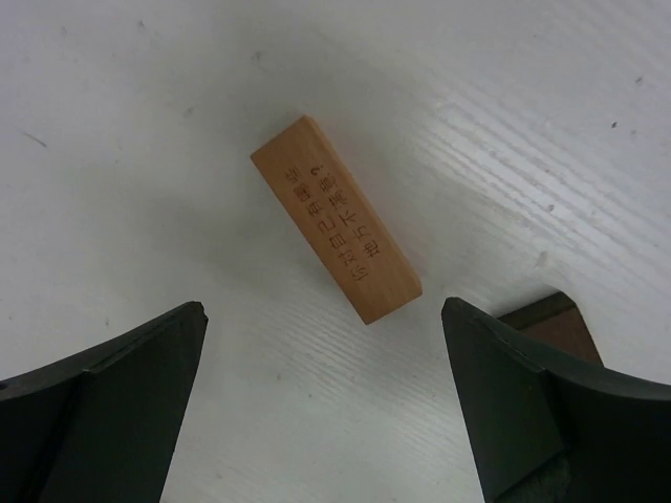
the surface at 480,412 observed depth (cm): 11.0
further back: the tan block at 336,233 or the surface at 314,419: surface at 314,419
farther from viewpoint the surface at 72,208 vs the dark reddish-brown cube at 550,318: surface at 72,208
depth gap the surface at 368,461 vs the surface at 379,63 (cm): 4.5
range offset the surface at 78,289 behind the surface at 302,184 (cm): 3.7
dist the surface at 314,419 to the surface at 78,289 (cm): 12.0
